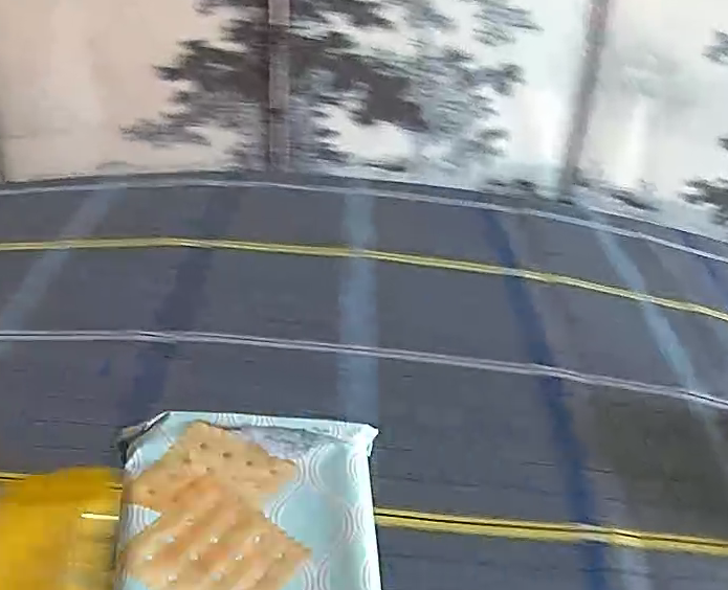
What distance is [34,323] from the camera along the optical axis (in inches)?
13.36

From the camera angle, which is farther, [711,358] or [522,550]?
[711,358]

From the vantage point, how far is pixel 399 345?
348 mm

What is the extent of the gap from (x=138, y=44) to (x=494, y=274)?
28.19 inches

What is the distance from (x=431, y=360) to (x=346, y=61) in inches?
27.57

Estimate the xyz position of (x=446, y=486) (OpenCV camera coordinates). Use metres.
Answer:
(0.037, 0.080, 0.266)

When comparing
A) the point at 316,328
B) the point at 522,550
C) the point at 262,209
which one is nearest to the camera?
the point at 522,550

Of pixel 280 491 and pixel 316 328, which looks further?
pixel 316 328

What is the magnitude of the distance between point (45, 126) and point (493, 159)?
28.61 inches

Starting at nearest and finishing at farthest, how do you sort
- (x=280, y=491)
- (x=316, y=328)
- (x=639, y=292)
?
(x=280, y=491) < (x=316, y=328) < (x=639, y=292)

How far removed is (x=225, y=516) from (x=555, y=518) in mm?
187

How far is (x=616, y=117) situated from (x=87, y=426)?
1010 millimetres

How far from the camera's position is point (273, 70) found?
0.915 metres

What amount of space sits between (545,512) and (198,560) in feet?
0.636

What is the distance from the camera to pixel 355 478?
131mm

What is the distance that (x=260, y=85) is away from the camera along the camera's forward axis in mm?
928

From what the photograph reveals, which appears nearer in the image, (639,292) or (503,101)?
(639,292)

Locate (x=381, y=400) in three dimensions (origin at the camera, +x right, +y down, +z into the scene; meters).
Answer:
(0.009, 0.050, 0.308)

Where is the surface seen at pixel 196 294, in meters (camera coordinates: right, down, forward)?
(-0.098, -0.002, 0.372)

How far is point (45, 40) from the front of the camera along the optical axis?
872 millimetres

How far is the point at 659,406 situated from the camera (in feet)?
1.099

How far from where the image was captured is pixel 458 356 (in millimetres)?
346

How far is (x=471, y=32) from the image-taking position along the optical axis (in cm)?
92.6
